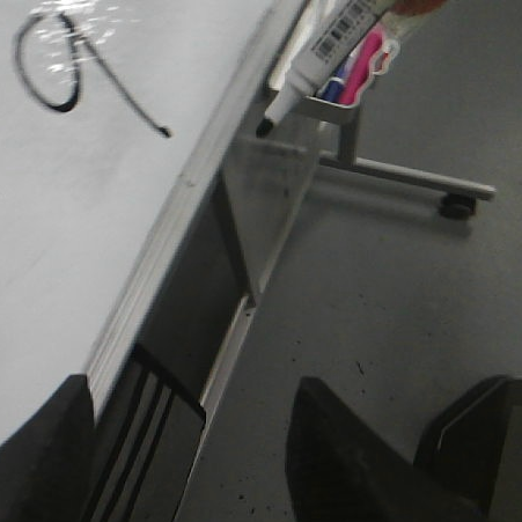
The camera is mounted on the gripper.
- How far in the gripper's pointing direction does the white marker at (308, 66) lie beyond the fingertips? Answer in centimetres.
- Close to 11.4 centimetres.
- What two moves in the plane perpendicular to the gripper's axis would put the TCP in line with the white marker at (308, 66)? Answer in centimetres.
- The gripper should go 4.3 centimetres to the right and 6.3 centimetres up.
